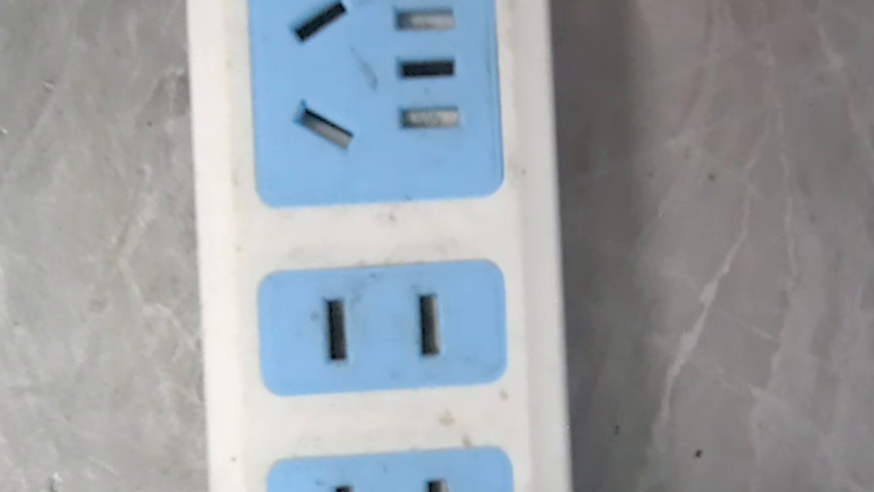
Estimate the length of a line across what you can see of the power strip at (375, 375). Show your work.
True span ≈ 5.0 cm
Edges: (206, 383), (566, 367)
Span in pixels = √((566 - 206)² + (383 - 367)²) = 360 px
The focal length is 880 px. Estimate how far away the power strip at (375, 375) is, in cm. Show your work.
Distance = focal length · true span / span in pixels = 880 · 5.0 / 360 = 12.2 cm
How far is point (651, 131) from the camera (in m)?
0.152
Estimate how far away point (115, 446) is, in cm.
15.0
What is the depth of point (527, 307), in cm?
12.3
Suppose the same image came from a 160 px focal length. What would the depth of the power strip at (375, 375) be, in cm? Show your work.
Distance = focal length · true span / span in pixels = 160 · 5.0 / 360 = 2.2 cm
